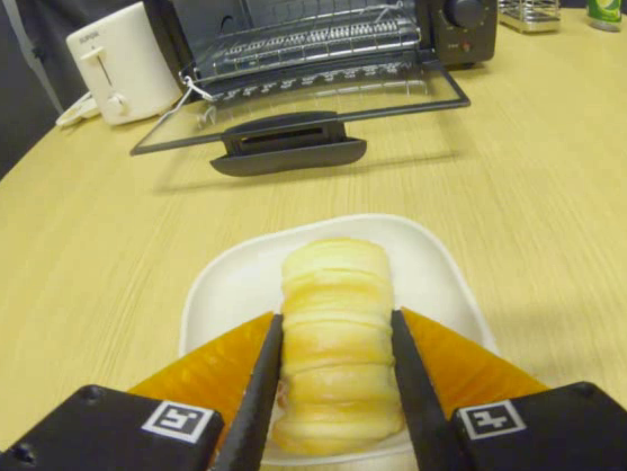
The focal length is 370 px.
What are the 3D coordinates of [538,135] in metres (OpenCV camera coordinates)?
(0.165, -0.079, 0.224)

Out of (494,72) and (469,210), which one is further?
(494,72)

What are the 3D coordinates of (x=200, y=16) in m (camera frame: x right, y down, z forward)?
(-0.129, -0.263, 0.317)

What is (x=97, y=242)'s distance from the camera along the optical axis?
24.9 centimetres

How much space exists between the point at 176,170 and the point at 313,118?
0.141 meters

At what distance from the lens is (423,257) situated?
0.591 ft

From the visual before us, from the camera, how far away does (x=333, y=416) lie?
0.352 feet

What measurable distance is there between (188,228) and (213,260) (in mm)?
53

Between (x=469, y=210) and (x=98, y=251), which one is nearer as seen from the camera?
(x=469, y=210)

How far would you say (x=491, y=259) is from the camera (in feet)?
0.551

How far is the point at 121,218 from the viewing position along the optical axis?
0.872 feet

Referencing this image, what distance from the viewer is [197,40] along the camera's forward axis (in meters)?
0.319

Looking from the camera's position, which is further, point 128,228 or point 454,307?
point 128,228

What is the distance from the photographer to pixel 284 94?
1.110 feet

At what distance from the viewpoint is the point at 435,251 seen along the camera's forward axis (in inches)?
6.98

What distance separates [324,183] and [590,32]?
48.7 centimetres

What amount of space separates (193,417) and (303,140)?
206 mm
